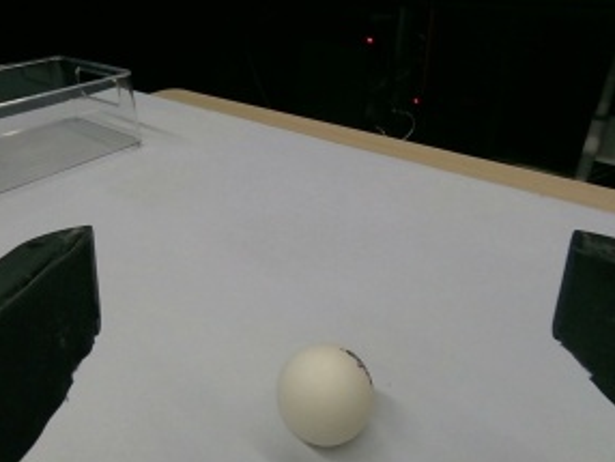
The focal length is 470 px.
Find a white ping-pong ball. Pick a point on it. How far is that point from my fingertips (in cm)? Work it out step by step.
Where the fingertips would meet: at (315, 233), depth ≈ 11.2 cm
White ping-pong ball: at (325, 394), depth ≈ 17.9 cm
Ahead = object depth − fingertip depth = 17.9 − 11.2 = 6.7 cm
Right of the fingertips ≈ 0.9 cm
Down from the fingertips ≈ 6.6 cm
Distance = √(ahead² + right² + down²) = √(6.7² + 0.9² + 6.6²) = 9.4 cm
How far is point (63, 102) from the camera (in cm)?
42.3
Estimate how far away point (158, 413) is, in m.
0.214
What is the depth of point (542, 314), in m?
0.263
